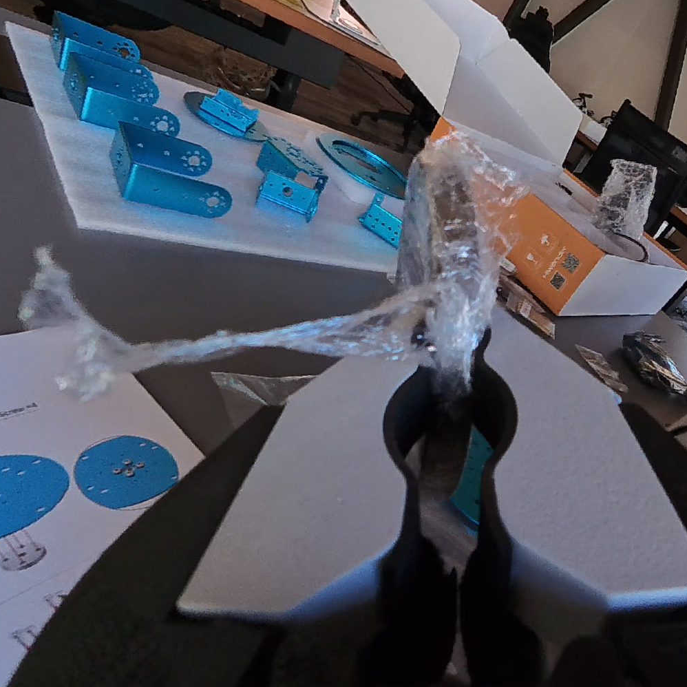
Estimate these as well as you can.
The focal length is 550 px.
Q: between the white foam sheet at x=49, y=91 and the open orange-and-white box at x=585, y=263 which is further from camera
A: the open orange-and-white box
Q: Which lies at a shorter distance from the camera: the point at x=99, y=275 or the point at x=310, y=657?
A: the point at x=310, y=657
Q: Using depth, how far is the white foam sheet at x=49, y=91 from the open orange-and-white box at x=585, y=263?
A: 478 millimetres
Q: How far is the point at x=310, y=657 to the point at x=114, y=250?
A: 324 millimetres
